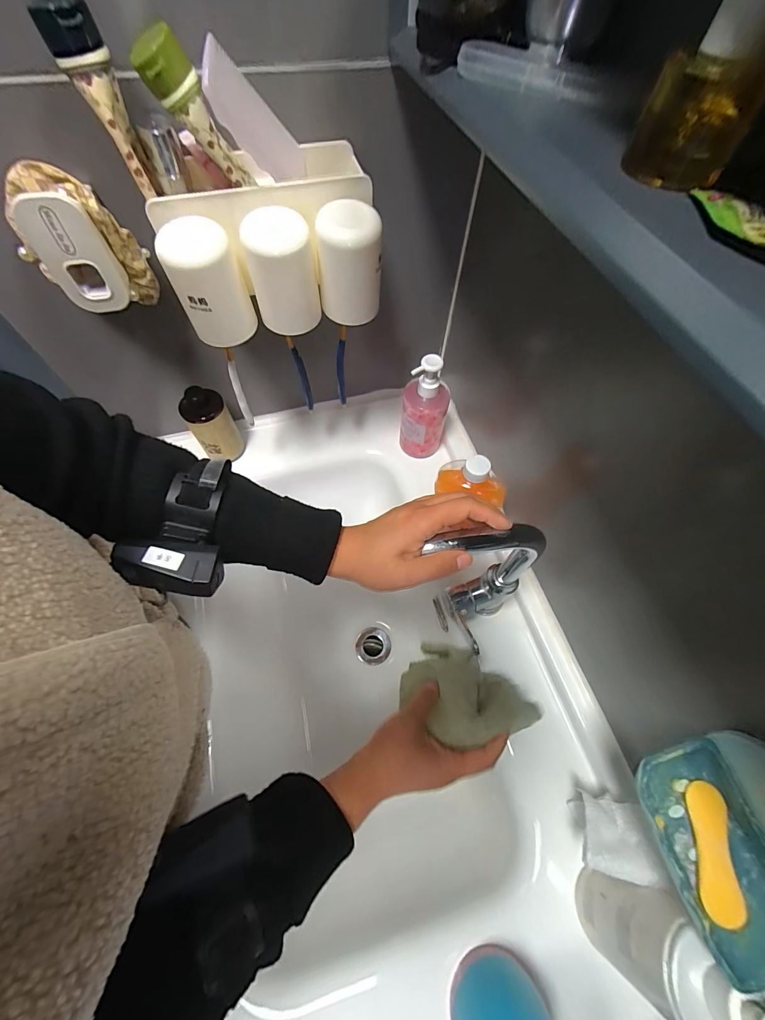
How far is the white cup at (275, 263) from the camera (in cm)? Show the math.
Endpoints: (268, 205), (293, 336)
True size ≈ 13.1 cm
Apparent size = √((293 − 268)² + (336 − 205)²) = 133 px
Focal length ≈ 360 px
Depth = focal length × true size / apparent size = 360 × 13.1 / 133 = 35.5 cm
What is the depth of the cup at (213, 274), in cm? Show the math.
Endpoints: (177, 217), (240, 345)
True size ≈ 13.6 cm
Apparent size = √((240 − 177)² + (345 − 217)²) = 143 px
Depth = focal length × true size / apparent size = 360 × 13.6 / 143 = 34.2 cm
